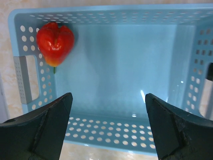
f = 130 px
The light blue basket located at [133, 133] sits 12.7 cm from the gripper's fingertips.
